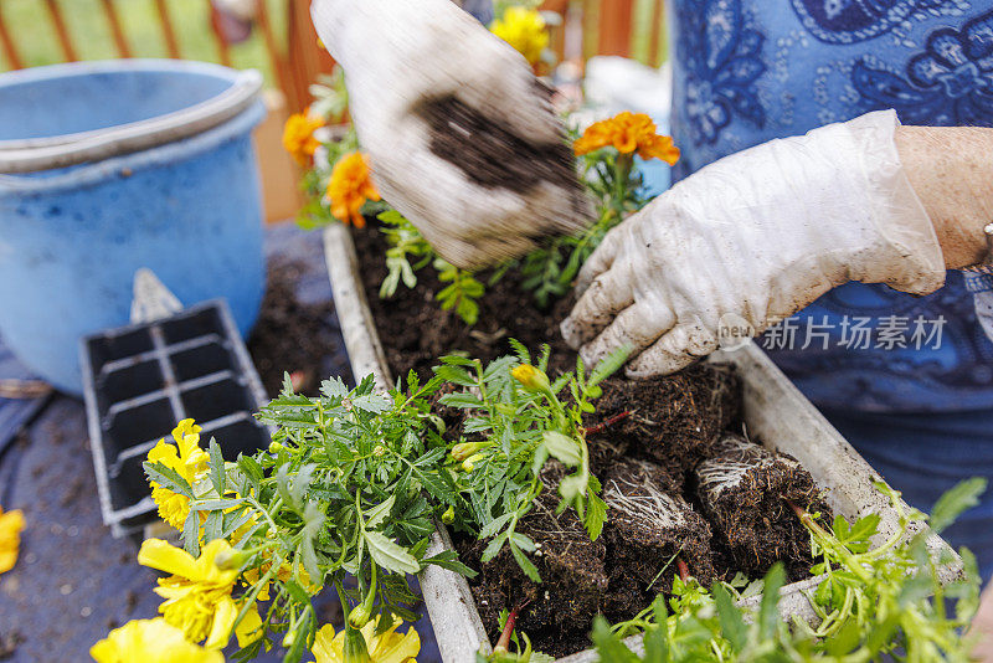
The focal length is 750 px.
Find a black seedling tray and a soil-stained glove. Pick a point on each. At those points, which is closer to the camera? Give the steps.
Black seedling tray: at (161, 399), depth ≈ 49.1 cm
Soil-stained glove: at (756, 245), depth ≈ 33.2 cm
Depths: 33.2 < 49.1
Closer: soil-stained glove
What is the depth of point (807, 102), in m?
0.369
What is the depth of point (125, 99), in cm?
63.5
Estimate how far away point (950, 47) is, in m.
0.328
